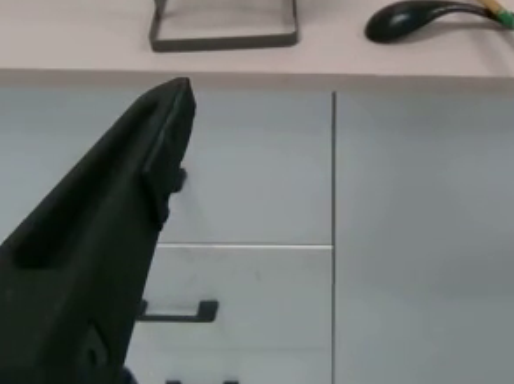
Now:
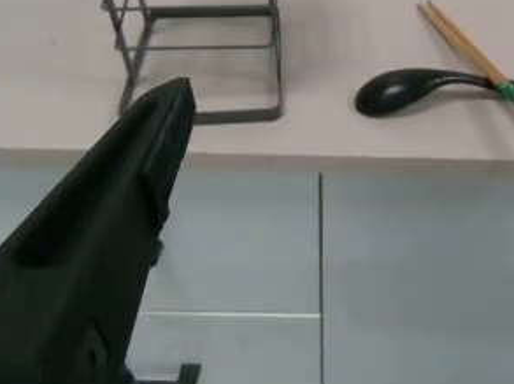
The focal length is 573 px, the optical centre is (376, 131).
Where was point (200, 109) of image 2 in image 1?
[223, 37]
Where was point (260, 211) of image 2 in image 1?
[278, 134]
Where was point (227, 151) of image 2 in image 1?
[248, 70]
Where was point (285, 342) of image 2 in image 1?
[298, 275]
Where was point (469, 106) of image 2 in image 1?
[470, 34]
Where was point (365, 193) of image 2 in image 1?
[375, 114]
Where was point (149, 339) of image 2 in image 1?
[170, 273]
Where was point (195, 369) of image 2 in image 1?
[213, 305]
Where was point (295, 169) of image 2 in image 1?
[311, 88]
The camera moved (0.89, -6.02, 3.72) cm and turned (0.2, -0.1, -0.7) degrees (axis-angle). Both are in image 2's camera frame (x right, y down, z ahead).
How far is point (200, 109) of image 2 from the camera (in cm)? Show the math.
Match in image 1: (223, 37)
Lens distortion: small
Without the rotation = (223, 37) rotated by (-0.2, 0.1, 0.7) degrees = (225, 37)
Disparity in y = 37 - 109 = -72 px
Pixels from centre = 37 - 131 = -94 px
Depth = (focal length · move down - pixels from centre · move ahead) / disparity = (573 · (-6.02) - (-94) · 3.72) / (-72) = (-3449.46 - (-349.68)) / (-72) = -3099.78 / (-72) = 43.1 cm
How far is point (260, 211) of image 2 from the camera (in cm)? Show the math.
Match in image 1: (278, 134)
Lens distortion: small
Without the rotation = (278, 134) rotated by (-0.2, 0.1, 0.7) degrees = (279, 135)
Disparity in y = 135 - 211 = -76 px
Pixels from centre = 135 - 131 = 4 px
Depth = (focal length · move down - pixels from centre · move ahead) / disparity = (573 · (-6.02) - 4 · 3.72) / (-76) = (-3449.46 - 14.88) / (-76) = -3464.34 / (-76) = 45.6 cm
